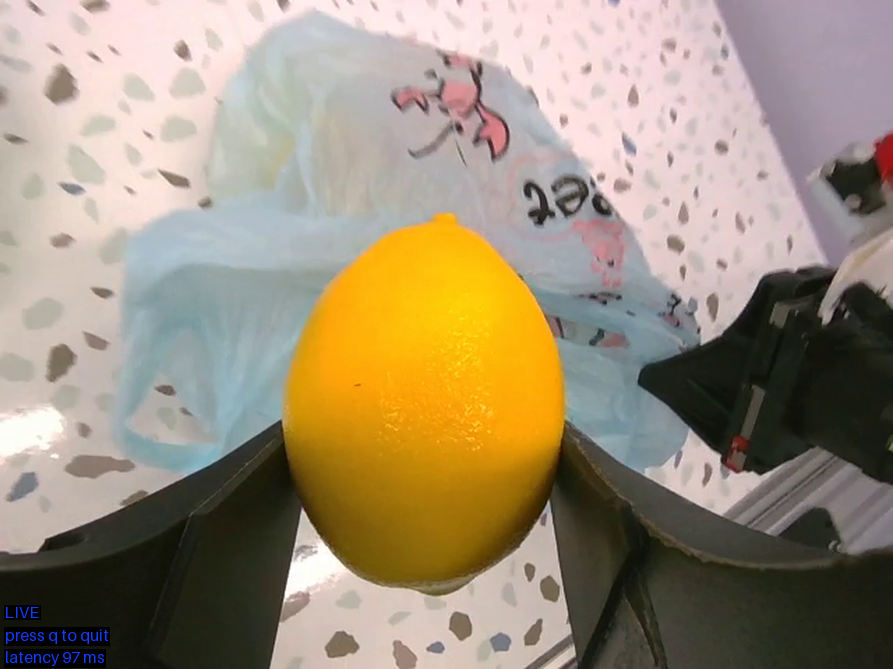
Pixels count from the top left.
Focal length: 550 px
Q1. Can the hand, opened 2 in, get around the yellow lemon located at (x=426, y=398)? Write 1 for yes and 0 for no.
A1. 0

